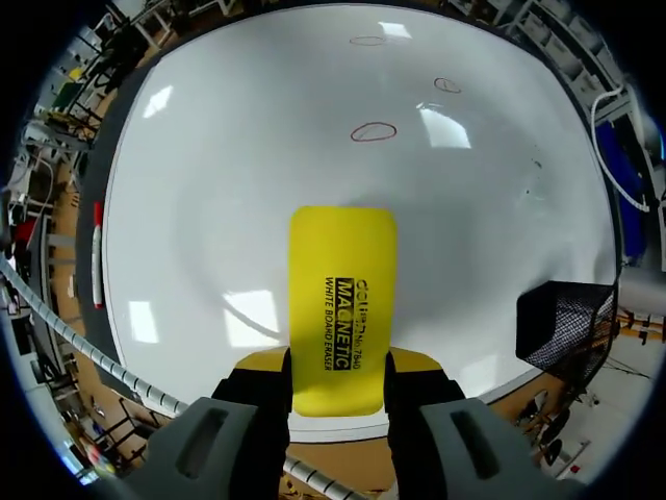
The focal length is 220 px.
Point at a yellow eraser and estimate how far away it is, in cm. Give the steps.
Pixel: (343, 254)
Edge pixels: (289, 311), (392, 311)
Apparent size = 392 - 289 = 103 px
Physical size ≈ 4.3 cm
Distance = focal length * physical size / apparent size = 220 * 4.3 / 103 = 9.2 cm
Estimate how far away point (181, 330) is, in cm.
16.0
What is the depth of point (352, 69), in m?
0.168
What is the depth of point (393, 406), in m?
0.062
